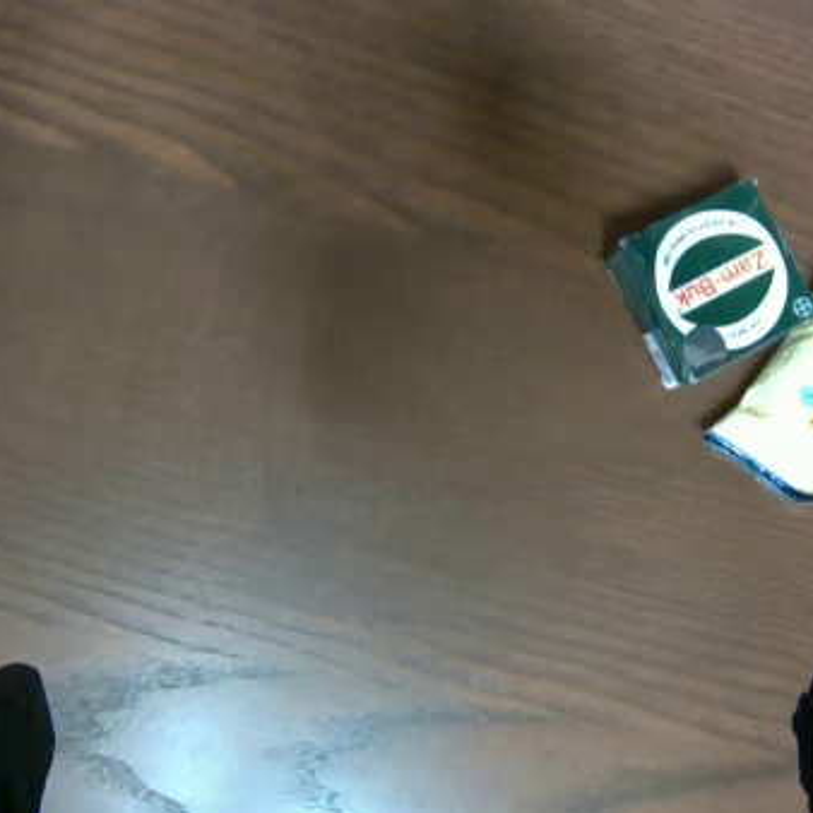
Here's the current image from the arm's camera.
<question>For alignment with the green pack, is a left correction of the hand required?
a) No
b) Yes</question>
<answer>a) No</answer>
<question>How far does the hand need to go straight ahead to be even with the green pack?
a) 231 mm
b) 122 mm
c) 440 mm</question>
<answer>a) 231 mm</answer>
